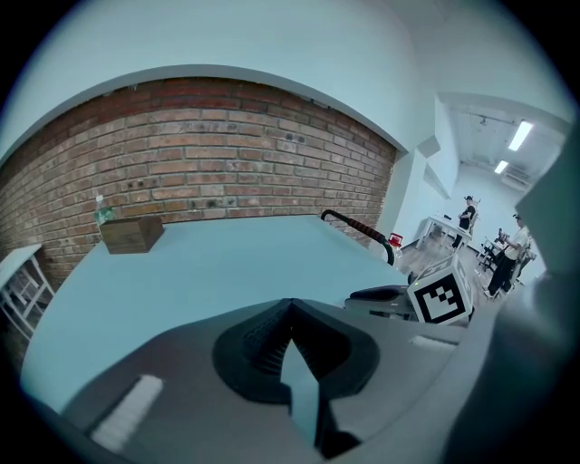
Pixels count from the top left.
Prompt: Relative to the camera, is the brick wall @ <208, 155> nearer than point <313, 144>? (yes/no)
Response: yes

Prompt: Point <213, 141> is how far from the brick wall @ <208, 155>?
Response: 64 mm

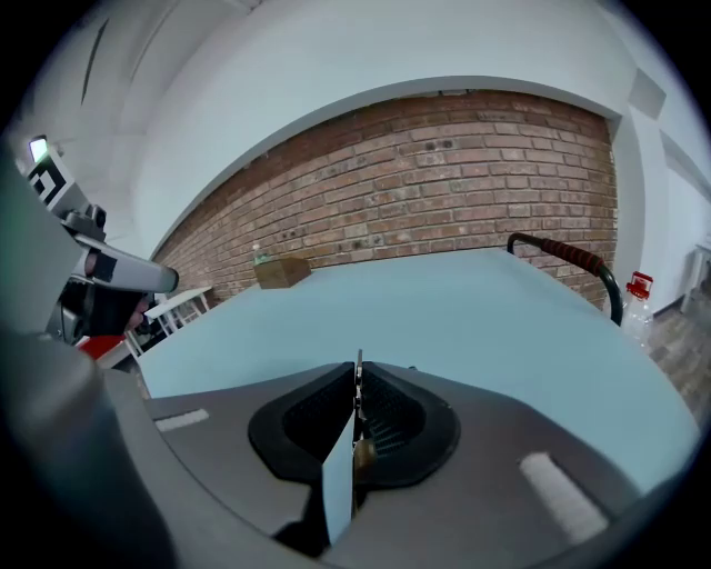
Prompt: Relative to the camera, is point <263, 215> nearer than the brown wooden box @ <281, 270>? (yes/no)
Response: no

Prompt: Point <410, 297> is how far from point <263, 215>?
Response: 899 mm

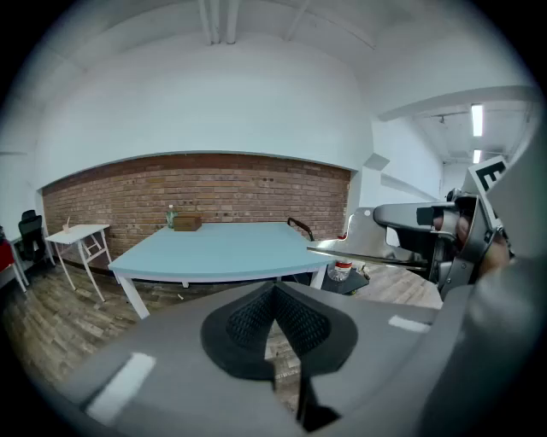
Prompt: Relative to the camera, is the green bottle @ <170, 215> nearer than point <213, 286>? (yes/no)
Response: yes

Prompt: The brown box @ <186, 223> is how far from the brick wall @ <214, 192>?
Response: 391 mm

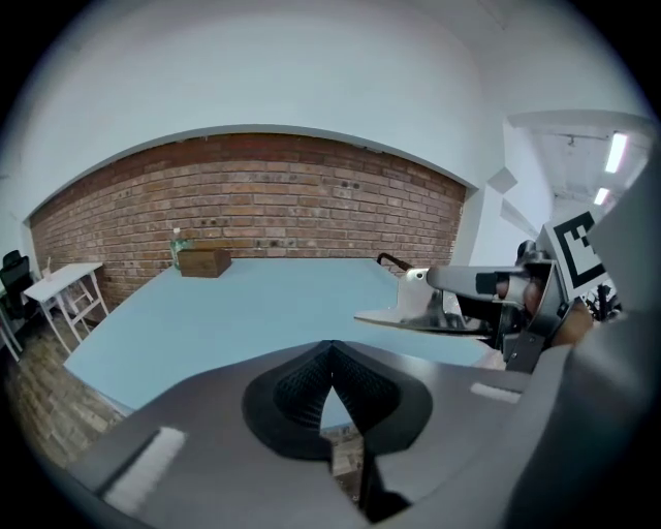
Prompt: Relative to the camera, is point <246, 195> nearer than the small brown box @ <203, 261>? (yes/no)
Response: no

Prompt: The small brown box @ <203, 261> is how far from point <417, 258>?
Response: 1349 mm

